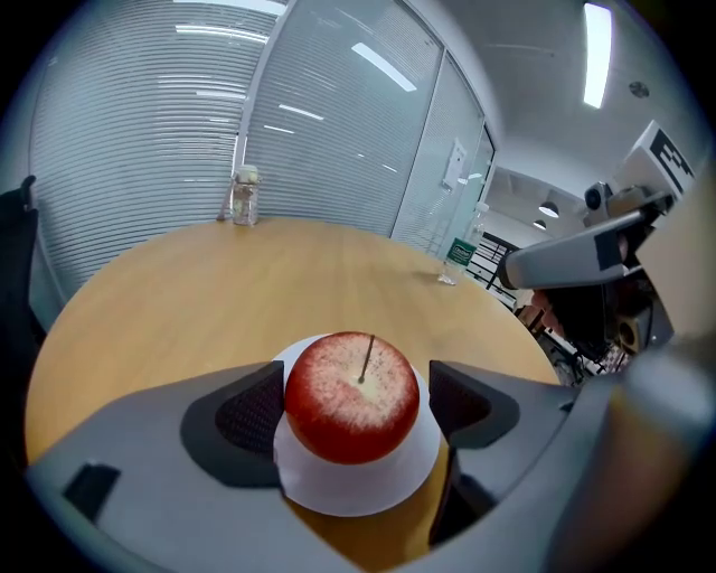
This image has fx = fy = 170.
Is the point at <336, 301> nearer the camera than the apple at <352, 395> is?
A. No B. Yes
A. No

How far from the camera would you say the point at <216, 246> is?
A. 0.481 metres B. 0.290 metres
B. 0.290 metres

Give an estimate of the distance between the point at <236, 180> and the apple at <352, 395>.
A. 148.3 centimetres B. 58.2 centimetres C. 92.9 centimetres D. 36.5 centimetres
B. 58.2 centimetres

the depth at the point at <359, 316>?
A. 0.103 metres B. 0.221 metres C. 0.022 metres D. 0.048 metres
B. 0.221 metres

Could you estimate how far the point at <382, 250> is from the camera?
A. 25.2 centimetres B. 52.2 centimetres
B. 52.2 centimetres

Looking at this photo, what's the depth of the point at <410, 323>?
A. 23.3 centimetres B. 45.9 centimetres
A. 23.3 centimetres

